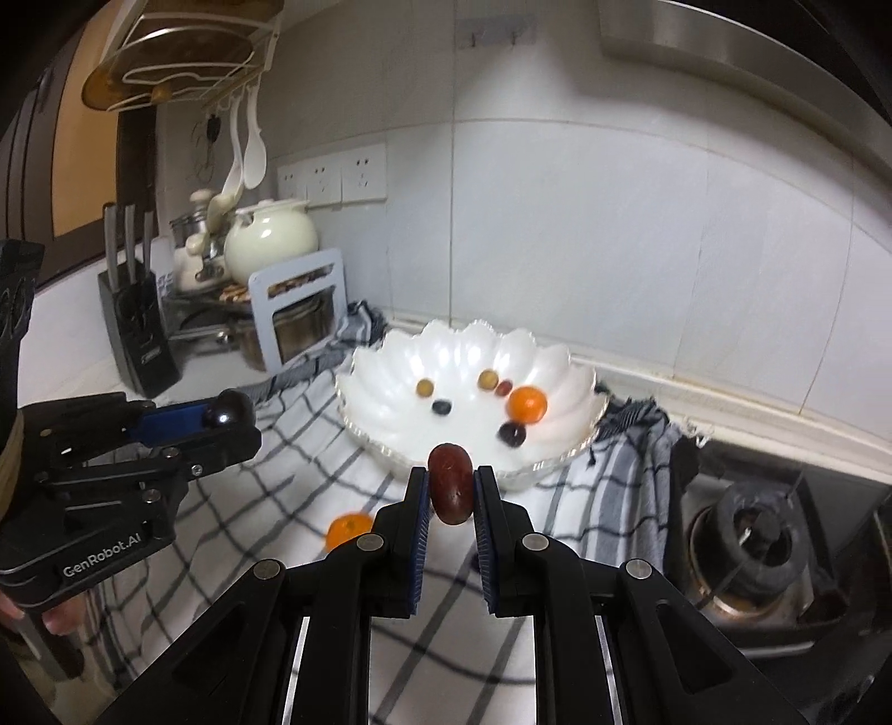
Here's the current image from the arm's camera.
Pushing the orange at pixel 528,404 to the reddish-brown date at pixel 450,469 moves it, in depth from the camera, closer
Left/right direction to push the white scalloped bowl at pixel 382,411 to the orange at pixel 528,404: right.
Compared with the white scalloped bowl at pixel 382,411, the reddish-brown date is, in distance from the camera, closer.
